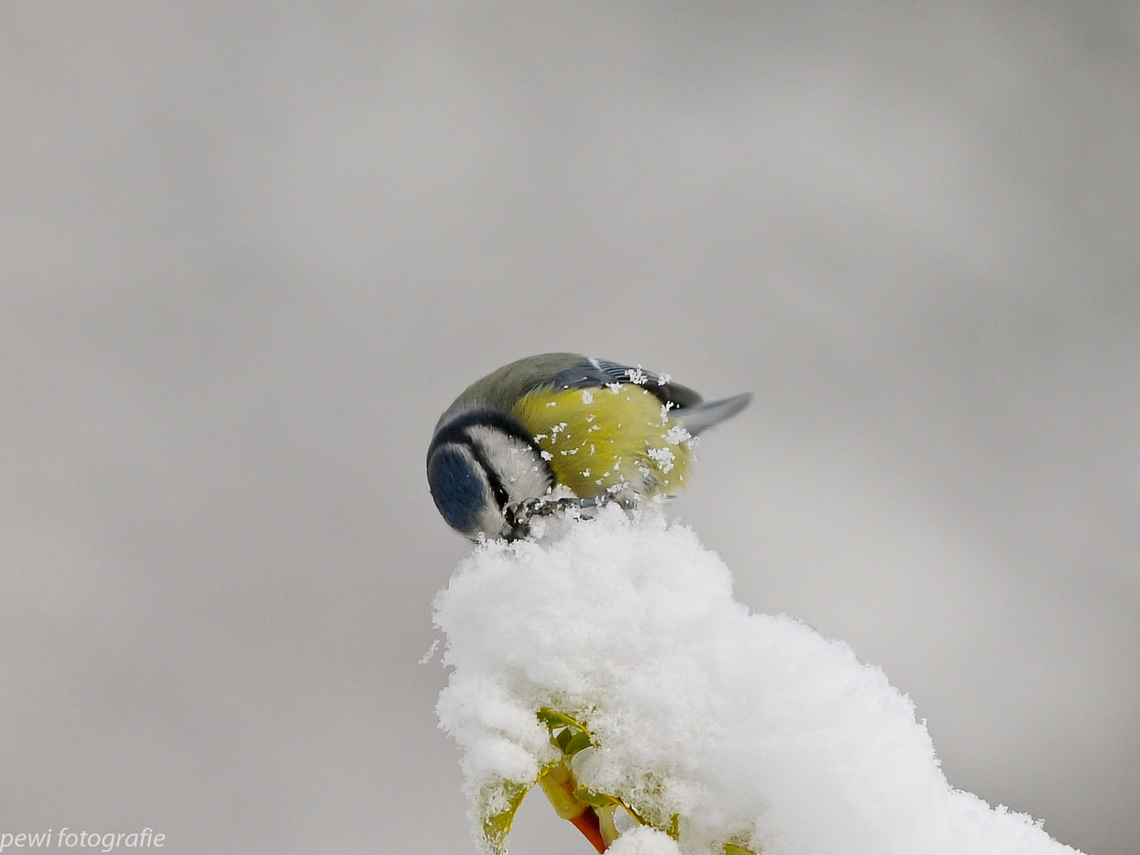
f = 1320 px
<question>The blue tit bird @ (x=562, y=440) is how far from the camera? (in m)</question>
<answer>Approx. 0.320 m.</answer>
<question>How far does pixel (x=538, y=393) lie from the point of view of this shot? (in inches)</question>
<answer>Approx. 12.7 in.</answer>
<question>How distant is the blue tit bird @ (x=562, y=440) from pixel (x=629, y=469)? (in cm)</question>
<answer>Approx. 2.9 cm.</answer>
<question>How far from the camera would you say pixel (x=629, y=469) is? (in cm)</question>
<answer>Approx. 29.5 cm.</answer>
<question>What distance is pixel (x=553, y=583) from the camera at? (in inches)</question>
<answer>Approx. 5.9 in.</answer>
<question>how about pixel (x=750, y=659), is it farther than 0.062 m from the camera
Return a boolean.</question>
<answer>True</answer>
